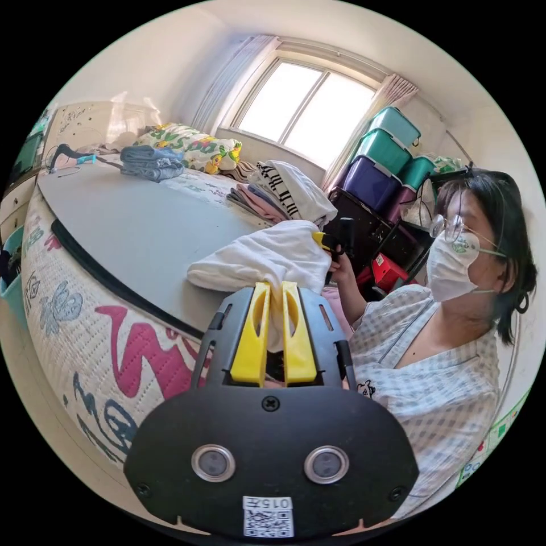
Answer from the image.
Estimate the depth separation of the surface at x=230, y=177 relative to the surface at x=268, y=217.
Close to 87.9 cm.

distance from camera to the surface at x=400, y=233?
Maybe 125.9 cm.

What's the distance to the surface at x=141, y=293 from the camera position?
That's 20.5 cm.

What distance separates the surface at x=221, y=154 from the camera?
I'd estimate 137.1 cm.

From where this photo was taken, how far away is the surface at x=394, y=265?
Estimated at 111.6 cm.

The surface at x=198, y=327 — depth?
Roughly 21.9 cm from the viewpoint.

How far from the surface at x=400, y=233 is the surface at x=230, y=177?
Straight line: 206.4 cm.

